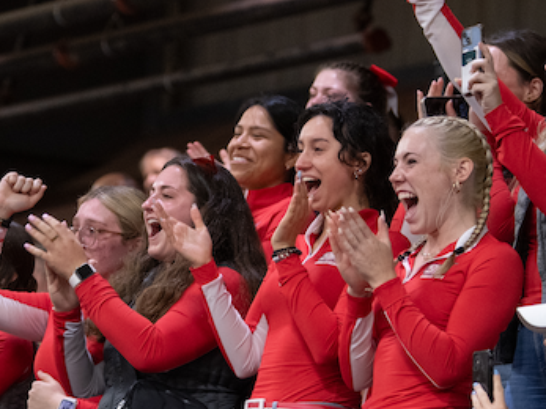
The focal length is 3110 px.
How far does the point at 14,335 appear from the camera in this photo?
323 inches

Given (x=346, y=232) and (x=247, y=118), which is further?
(x=247, y=118)

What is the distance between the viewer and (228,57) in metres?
25.6

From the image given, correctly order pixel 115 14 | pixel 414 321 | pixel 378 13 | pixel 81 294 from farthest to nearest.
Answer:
pixel 378 13
pixel 115 14
pixel 81 294
pixel 414 321

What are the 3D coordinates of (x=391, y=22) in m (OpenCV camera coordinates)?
(0.89, -1.37, 23.51)

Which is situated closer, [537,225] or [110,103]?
[537,225]

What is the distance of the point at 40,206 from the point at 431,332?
17.4 m

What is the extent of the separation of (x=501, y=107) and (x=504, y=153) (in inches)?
5.8

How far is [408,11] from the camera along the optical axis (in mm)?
22668

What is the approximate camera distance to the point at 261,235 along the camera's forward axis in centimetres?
841

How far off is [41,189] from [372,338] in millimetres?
1432

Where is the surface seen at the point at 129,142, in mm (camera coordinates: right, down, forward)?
(-1220, -530, 26468)

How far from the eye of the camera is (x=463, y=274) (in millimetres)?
6526

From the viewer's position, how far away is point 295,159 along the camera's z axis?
8.40 meters

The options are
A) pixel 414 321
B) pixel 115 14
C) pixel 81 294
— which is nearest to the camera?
pixel 414 321

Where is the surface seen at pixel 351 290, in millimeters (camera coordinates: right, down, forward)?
(167, 182, 6605)

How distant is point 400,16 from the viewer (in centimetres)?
2331

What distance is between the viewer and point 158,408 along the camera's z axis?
7.22m

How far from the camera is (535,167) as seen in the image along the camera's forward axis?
22.5ft

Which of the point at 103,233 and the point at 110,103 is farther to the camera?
the point at 110,103

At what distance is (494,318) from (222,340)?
0.95 metres

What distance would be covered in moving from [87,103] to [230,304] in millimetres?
15225

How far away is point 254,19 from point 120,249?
1145 cm
